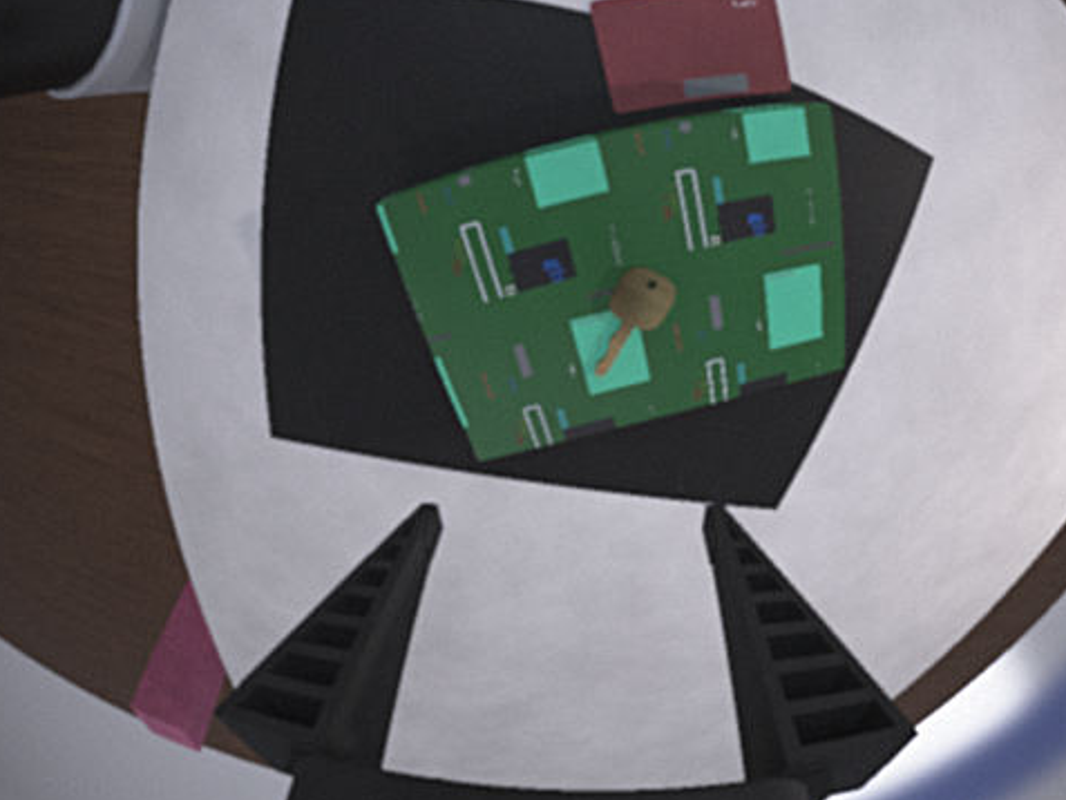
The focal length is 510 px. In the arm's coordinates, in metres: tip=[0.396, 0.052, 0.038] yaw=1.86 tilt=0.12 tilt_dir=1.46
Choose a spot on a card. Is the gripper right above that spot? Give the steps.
Card: at (691, 45)
Going straight down, the gripper lands at: (559, 397)
Gap right in the image: about 0.063 m
Gap up in the image: about 0.155 m
Image right, in the arm's axes = (cos(yaw), sin(yaw)) = (cos(1.86), sin(1.86)) = (-0.285, 0.958)
Image up, in the arm's axes = (-sin(yaw), cos(yaw)) = (-0.958, -0.285)
Move = gap right * image right + gap up * image up = 0.063 * (-0.285, 0.958) + 0.155 * (-0.958, -0.285) = (-0.166, 0.016) m
Goal = tip + move = (0.396, 0.052) + (-0.166, 0.016) = (0.230, 0.068) m
Distance to move = sqrt((-0.166)^2 + 0.016^2) = 0.167 m
Lined up (within 0.02 m)? 0.167 >= 0.02, so no
